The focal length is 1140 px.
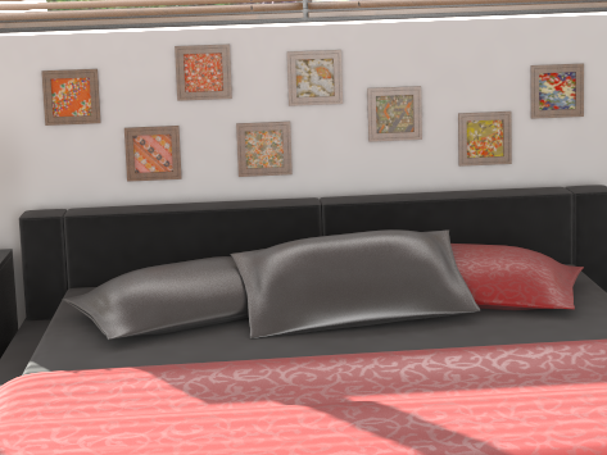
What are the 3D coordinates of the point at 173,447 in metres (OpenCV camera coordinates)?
(-0.29, 0.49, 2.57)

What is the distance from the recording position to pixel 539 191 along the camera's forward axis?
4159 millimetres

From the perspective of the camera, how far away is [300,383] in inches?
118

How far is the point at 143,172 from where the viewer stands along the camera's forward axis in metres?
4.21

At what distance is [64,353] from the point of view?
3.38 metres

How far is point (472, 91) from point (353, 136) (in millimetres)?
476

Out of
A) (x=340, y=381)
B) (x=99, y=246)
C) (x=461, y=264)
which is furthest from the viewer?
(x=99, y=246)

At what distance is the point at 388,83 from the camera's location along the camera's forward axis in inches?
165

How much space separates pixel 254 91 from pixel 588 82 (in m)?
1.25

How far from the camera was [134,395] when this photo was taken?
2954mm

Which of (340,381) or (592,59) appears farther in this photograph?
(592,59)

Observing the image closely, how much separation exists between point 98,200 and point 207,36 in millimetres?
732

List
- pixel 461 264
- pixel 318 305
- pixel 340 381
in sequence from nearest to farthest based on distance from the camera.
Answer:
pixel 340 381 → pixel 318 305 → pixel 461 264

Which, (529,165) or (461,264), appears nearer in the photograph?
(461,264)

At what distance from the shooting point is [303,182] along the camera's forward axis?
426 centimetres

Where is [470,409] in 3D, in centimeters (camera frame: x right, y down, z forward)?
(39, 43, 272)

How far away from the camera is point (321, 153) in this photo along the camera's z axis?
13.9 feet

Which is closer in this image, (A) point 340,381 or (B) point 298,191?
(A) point 340,381

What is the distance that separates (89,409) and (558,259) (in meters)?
2.00

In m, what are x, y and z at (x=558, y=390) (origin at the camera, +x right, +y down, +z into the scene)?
(0.63, 0.40, 2.84)

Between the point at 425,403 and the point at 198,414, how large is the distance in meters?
0.55

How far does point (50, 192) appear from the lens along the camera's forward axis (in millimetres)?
4212

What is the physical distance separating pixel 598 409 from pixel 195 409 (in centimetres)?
97
